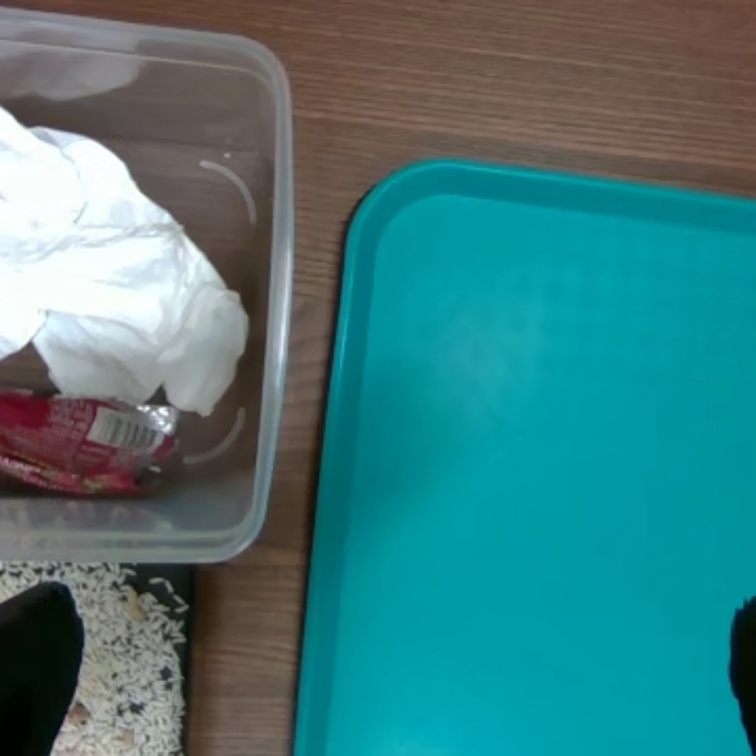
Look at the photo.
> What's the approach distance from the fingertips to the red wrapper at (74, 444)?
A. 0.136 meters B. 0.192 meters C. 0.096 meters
B
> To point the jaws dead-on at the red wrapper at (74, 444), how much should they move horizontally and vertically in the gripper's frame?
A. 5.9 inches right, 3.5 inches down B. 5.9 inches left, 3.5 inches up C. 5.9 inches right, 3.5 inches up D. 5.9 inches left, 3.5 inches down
D
